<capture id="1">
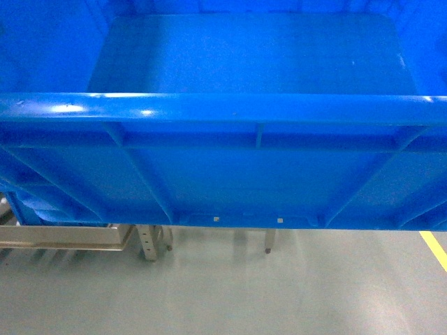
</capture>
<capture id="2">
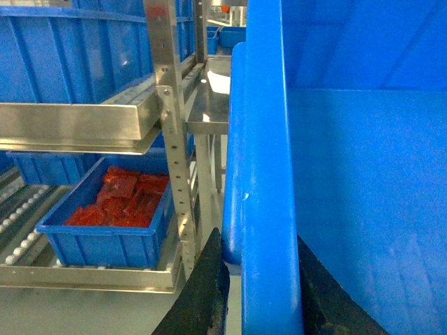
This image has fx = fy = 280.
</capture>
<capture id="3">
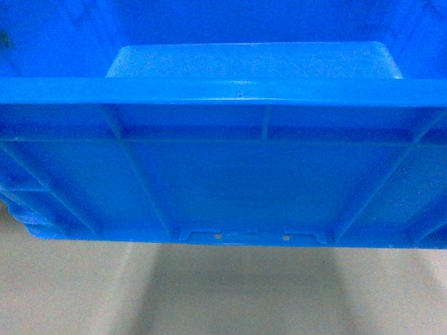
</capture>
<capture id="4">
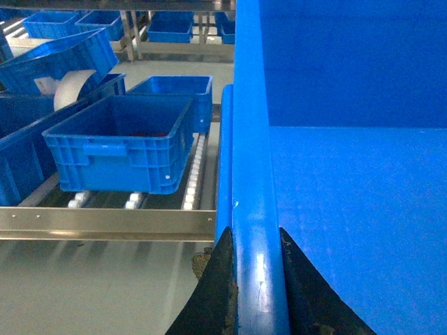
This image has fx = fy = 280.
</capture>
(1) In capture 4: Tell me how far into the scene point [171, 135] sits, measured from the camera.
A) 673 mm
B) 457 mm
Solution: A
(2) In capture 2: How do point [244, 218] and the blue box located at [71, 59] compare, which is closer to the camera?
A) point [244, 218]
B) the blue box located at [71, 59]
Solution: A
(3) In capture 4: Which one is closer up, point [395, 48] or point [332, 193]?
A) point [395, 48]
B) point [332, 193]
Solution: A
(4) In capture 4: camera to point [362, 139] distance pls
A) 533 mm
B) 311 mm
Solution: B
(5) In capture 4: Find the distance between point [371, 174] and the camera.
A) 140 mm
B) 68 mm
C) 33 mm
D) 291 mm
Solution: D
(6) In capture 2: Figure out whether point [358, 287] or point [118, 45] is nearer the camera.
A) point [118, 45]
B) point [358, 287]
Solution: B
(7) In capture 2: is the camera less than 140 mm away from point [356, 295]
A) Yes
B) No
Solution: B
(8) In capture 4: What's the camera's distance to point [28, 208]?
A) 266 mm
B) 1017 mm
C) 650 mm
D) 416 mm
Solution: C
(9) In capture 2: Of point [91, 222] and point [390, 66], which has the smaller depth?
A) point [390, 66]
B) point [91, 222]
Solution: A
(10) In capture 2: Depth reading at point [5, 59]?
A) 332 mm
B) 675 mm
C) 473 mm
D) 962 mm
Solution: C
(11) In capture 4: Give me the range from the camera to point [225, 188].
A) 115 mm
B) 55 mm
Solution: A
